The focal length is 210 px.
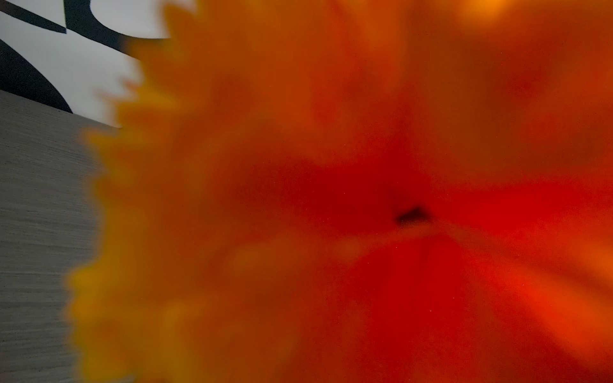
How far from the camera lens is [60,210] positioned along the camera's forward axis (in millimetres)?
254

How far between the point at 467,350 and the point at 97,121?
499 millimetres

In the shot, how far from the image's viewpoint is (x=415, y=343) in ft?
0.24

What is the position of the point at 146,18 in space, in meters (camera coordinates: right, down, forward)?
(-0.214, -0.200, 0.273)

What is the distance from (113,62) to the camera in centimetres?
29.9

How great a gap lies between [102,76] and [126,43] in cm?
6.5

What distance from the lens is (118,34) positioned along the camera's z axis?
27.9cm

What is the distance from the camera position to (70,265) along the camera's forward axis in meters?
0.23

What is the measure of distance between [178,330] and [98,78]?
15.95 inches

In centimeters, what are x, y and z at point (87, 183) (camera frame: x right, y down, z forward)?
(-30.0, -0.1, 28.4)

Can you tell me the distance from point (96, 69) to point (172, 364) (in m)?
0.41

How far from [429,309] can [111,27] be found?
1.388 ft

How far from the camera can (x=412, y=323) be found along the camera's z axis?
78mm

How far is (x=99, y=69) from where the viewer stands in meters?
0.30

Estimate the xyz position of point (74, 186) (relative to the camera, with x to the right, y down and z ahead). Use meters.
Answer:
(-0.306, 0.003, 0.275)

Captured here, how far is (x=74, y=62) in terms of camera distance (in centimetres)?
29.0

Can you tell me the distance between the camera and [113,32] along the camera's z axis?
0.28 m

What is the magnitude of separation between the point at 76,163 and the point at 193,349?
1.214 ft
